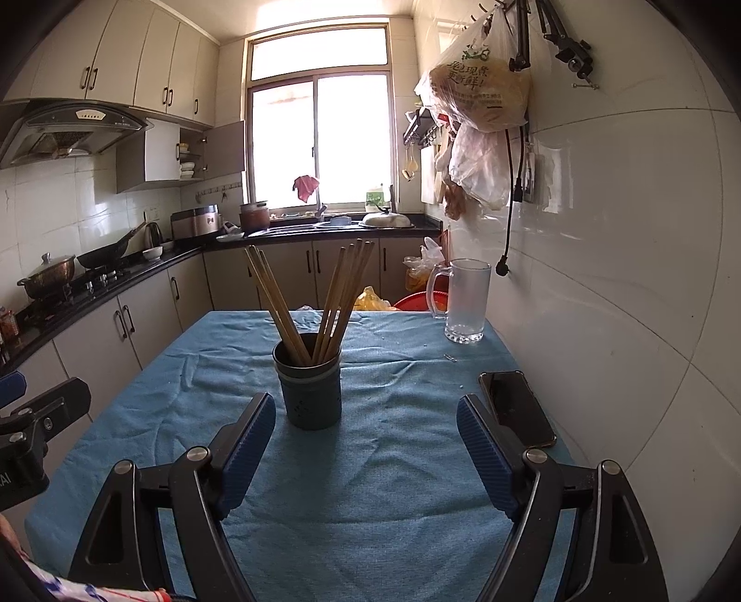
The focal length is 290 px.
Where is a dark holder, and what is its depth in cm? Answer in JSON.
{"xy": [309, 386], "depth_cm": 31.0}
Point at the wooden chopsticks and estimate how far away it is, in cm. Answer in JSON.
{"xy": [331, 311], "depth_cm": 35.5}
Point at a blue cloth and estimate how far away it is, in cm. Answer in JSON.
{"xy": [371, 487], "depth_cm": 26.5}
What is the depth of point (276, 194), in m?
2.033
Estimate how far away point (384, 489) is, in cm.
26.2
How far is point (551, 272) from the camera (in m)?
0.501
